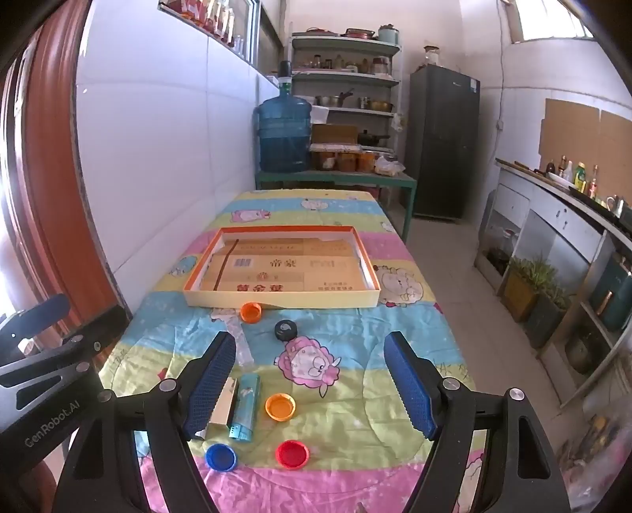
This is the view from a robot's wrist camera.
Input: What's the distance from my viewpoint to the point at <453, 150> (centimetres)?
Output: Looks like 171.5 centimeters.
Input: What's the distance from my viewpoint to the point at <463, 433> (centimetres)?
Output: Looks like 4.8 centimeters.
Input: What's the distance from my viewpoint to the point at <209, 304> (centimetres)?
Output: Looks like 34.7 centimeters.
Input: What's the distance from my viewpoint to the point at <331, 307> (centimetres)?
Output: Looks like 35.5 centimeters.
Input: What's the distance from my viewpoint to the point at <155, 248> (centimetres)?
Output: Looks like 40.2 centimeters.
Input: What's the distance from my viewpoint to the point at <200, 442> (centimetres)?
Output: Looks like 18.3 centimeters.
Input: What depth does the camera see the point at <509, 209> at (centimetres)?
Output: It's roughly 102.9 centimeters from the lens.
